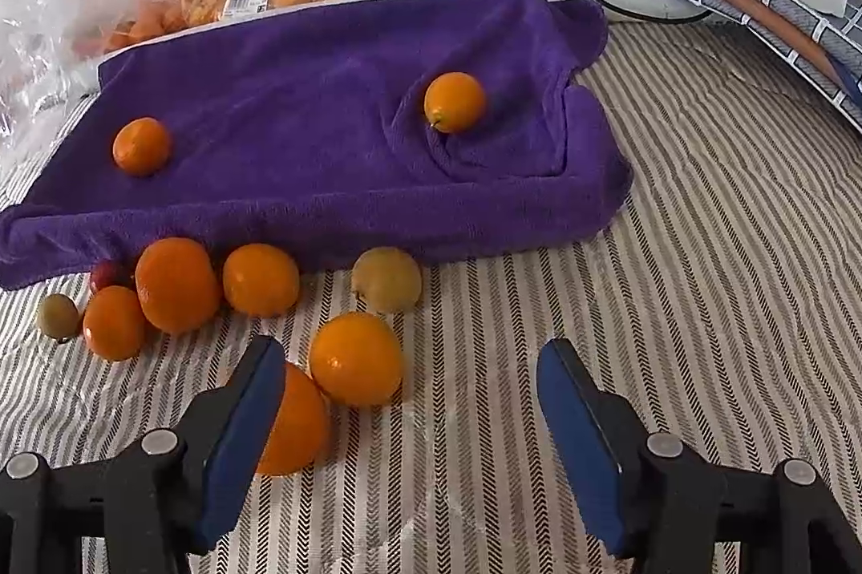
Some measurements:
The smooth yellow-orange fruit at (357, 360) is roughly 1.3 in across.
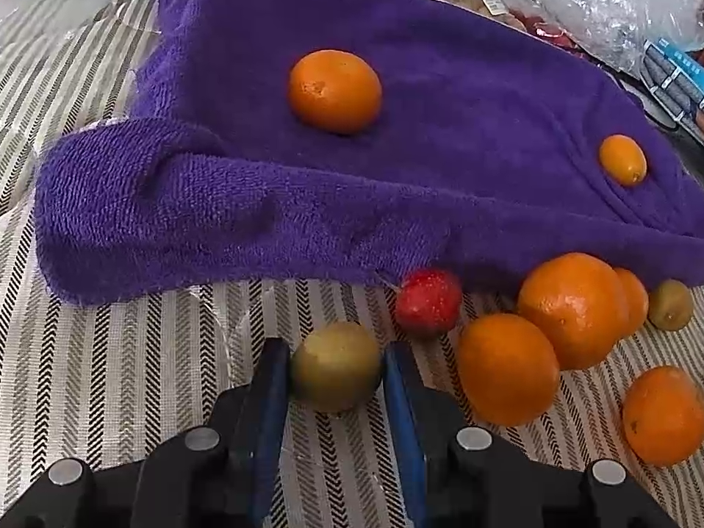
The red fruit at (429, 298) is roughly 0.8 in across.
